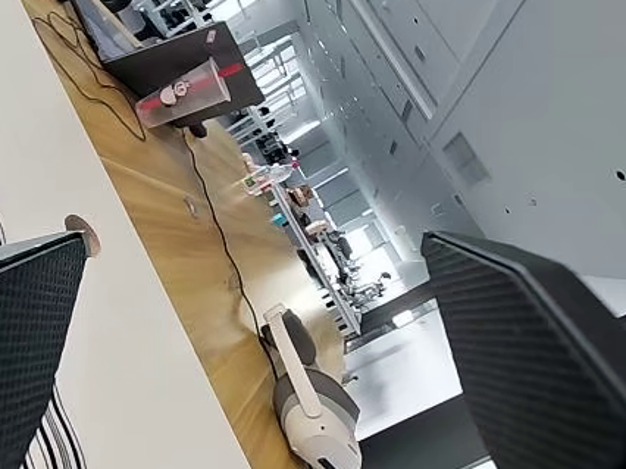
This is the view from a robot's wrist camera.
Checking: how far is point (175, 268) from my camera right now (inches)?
23.4

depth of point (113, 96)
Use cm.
71.3

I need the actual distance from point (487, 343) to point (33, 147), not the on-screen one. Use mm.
456

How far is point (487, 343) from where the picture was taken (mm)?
82

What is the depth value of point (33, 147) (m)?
0.407

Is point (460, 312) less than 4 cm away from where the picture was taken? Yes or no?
No

